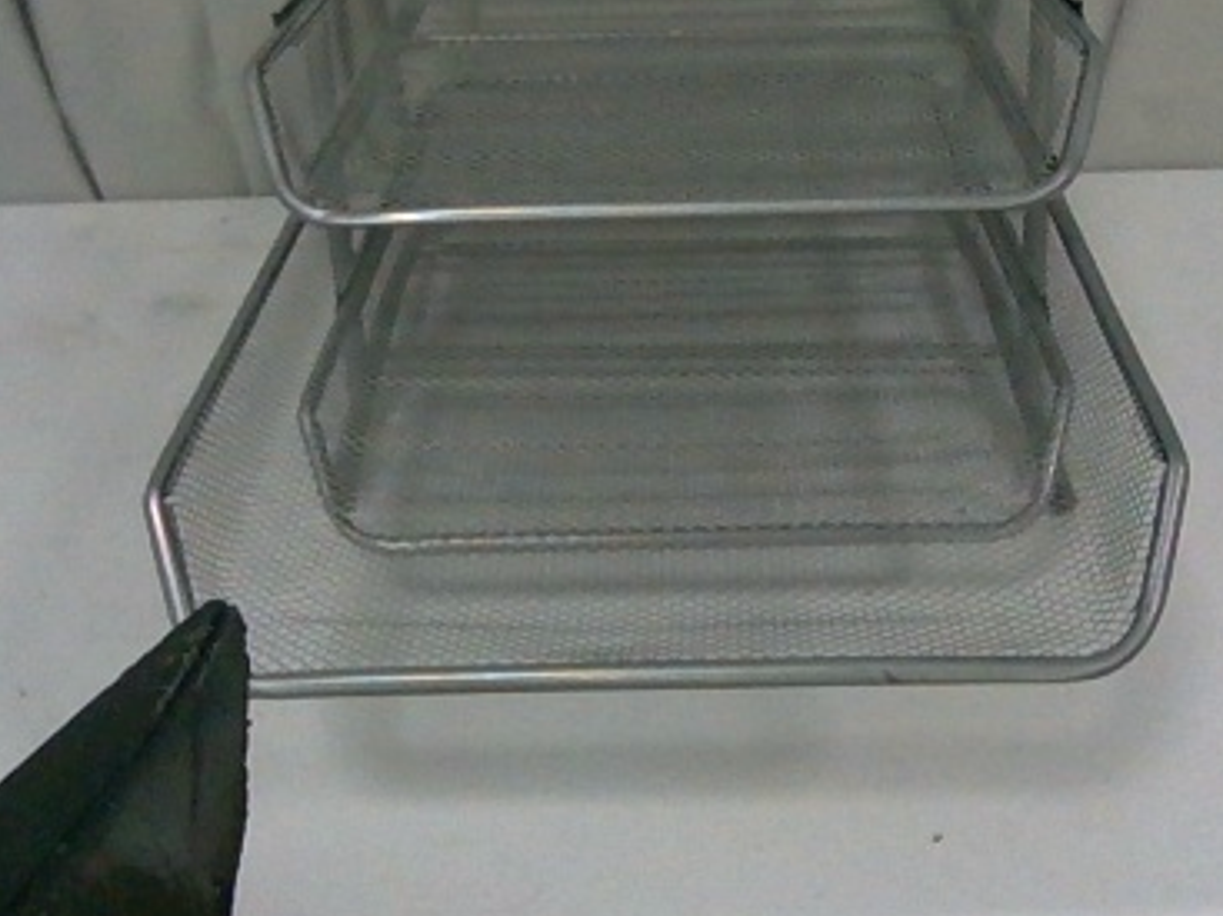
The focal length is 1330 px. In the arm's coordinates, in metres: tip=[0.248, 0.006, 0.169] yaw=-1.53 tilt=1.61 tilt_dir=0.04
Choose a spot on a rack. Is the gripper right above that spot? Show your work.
Rack: at (664, 208)
Spot straight below the gripper: below the picture
Error right in the picture ≈ -0.001 m
Error up in the picture ≈ 0.277 m
Picture right, in the arm's axes = (cos(yaw), sin(yaw)) = (cos(-1.53), sin(-1.53)) = (0.041, -0.999)
Picture up, in the arm's axes = (-sin(yaw), cos(yaw)) = (0.999, 0.041)
Move = error right · picture right + error up · picture up = -0.001 · (0.041, -0.999) + 0.277 · (0.999, 0.041) = (0.277, 0.012) m
Target = tip + move = (0.248, 0.006) + (0.277, 0.012) = (0.525, 0.018) m
Distance to move = √(0.277² + 0.012²) = 0.277 m
Lined up (within 0.02 m)? 0.277 ≥ 0.02, so no
